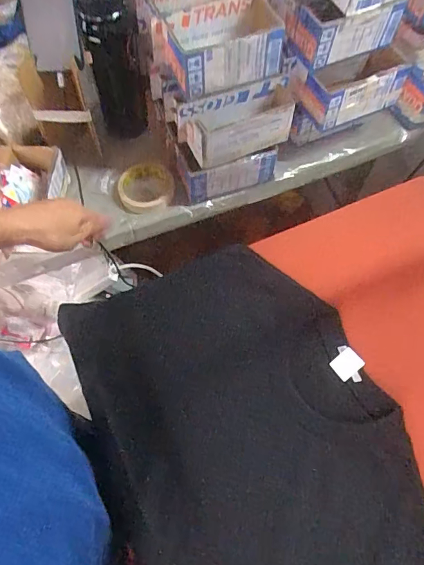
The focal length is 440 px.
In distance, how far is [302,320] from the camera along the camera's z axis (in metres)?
0.510

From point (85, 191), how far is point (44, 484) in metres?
0.541

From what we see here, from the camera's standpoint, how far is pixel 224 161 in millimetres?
701

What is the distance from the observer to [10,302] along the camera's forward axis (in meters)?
1.101

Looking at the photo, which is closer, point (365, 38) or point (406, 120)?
point (365, 38)

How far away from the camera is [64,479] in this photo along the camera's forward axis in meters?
0.377

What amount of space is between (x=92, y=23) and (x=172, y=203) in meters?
0.293

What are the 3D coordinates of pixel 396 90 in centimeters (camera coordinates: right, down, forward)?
(30.3, -31.5, 72.8)

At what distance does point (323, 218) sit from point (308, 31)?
0.316m

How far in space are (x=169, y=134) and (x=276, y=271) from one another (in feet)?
1.169

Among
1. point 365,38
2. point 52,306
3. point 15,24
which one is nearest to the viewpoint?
point 365,38

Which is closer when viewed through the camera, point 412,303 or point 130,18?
point 412,303

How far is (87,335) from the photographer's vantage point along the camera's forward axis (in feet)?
1.723

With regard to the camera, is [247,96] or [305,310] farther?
[247,96]

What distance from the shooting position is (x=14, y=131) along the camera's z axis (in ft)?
2.550

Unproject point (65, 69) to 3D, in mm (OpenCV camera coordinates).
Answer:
(-221, -321, 665)

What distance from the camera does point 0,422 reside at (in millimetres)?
317

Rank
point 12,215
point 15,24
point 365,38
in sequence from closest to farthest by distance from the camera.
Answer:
1. point 12,215
2. point 365,38
3. point 15,24

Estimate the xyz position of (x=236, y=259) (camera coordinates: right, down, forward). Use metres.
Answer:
(0.031, -0.029, 0.548)

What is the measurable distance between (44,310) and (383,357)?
0.859 m

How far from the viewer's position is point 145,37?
734 millimetres

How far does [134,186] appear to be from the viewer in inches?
31.06

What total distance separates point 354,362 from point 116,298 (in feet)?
0.964
